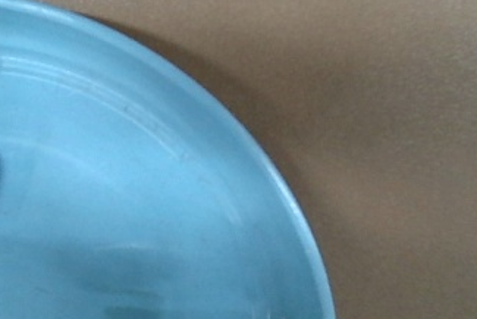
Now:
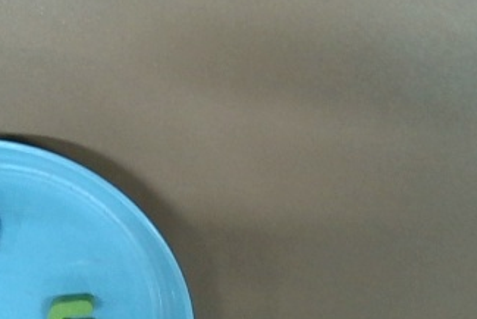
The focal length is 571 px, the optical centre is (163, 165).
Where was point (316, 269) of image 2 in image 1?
out of view
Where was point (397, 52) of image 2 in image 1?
out of view
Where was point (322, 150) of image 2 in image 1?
out of view
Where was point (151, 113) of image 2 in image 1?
out of view
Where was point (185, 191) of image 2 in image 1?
[332, 130]
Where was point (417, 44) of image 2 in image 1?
out of view
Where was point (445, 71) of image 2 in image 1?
out of view
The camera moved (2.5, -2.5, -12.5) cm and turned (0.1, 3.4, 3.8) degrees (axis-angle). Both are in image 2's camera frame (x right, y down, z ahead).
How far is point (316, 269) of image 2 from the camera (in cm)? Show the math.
In image 1: out of view, so can't triangulate
Estimated depth ≈ 29.4 cm
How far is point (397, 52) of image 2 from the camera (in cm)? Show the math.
In image 1: out of view, so can't triangulate
Estimated depth ≈ 26.5 cm
